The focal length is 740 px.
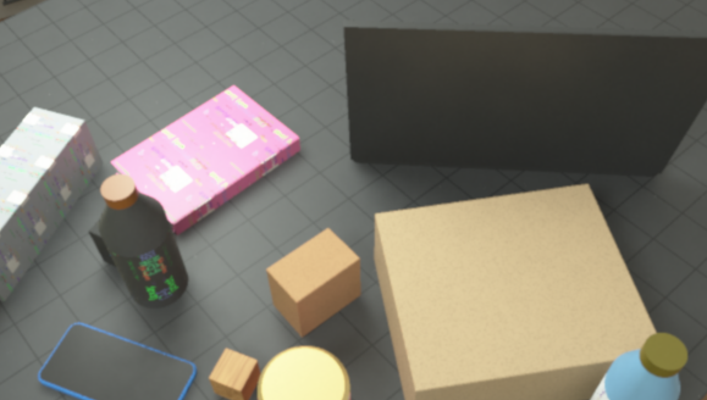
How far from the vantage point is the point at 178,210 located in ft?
2.648

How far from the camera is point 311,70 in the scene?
38.43 inches

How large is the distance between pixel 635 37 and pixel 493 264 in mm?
236

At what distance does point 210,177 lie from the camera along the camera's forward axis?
836 mm

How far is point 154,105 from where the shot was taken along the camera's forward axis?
0.940 meters

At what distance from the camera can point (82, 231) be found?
0.819 m

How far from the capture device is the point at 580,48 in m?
0.684

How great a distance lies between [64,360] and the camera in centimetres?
71.1

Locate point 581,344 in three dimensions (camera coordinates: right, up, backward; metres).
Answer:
(0.195, -0.124, -0.633)

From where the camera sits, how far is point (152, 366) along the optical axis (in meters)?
0.706

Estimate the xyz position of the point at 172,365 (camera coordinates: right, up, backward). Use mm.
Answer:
(-175, -160, -706)

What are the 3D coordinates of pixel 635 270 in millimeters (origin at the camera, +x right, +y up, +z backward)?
(293, -73, -776)

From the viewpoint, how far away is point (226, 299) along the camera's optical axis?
2.497ft
